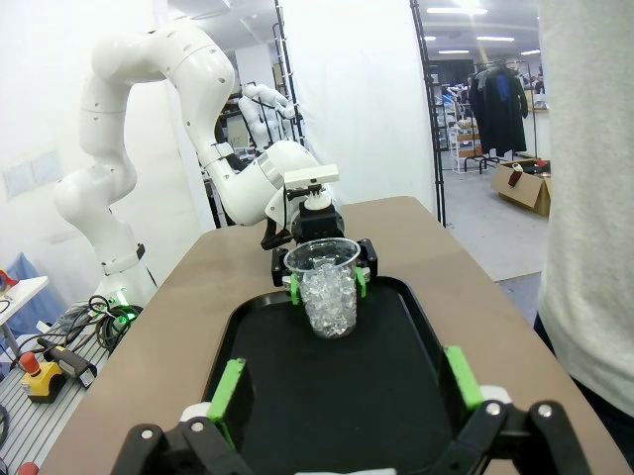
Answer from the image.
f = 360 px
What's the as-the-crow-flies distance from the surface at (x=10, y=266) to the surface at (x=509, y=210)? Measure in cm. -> The distance is about 405cm.
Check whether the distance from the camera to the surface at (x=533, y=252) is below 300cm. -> Yes.
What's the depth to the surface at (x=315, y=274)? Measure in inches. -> The depth is 16in.
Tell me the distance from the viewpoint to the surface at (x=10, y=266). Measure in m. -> Its depth is about 1.71m.
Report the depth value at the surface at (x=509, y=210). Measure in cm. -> Its depth is about 307cm.
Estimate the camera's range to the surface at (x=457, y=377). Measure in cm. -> Approximately 11cm.
